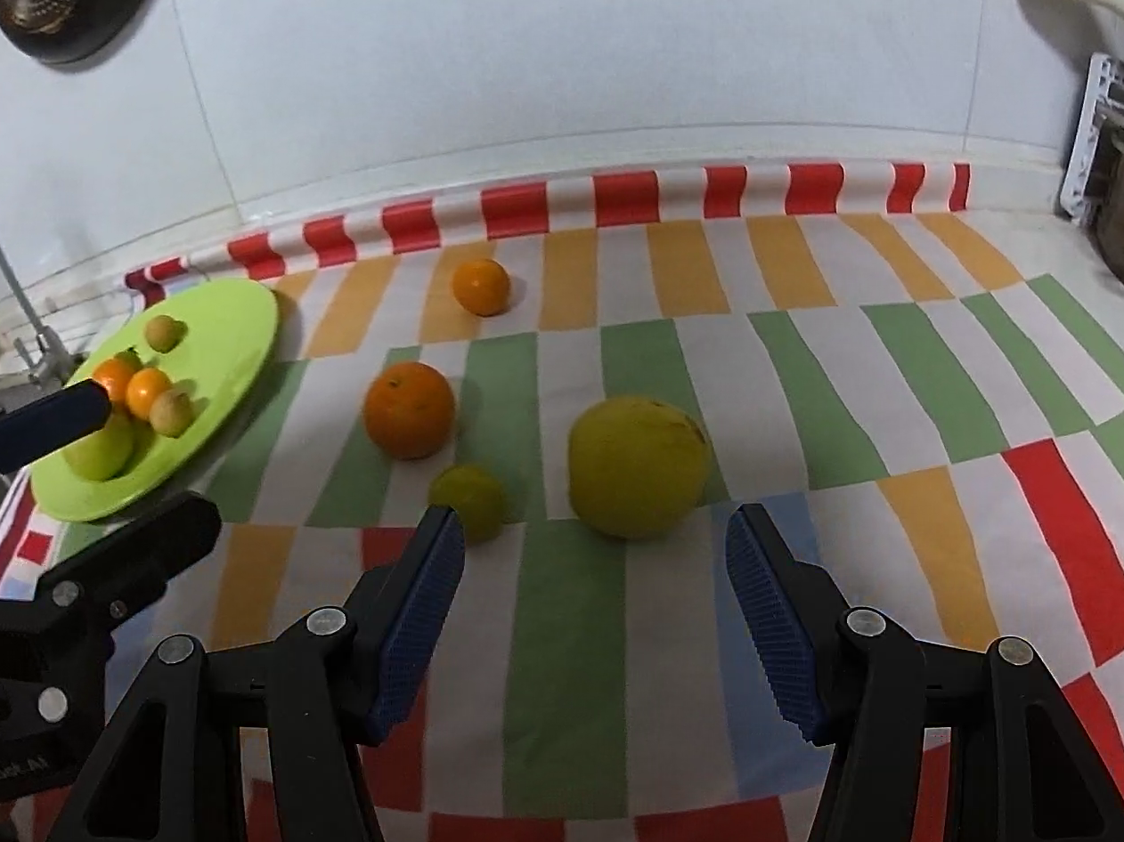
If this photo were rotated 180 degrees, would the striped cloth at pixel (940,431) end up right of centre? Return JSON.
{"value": "no"}
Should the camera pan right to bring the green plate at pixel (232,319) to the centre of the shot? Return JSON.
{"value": "no"}
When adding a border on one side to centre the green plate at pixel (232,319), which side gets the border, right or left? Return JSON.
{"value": "left"}
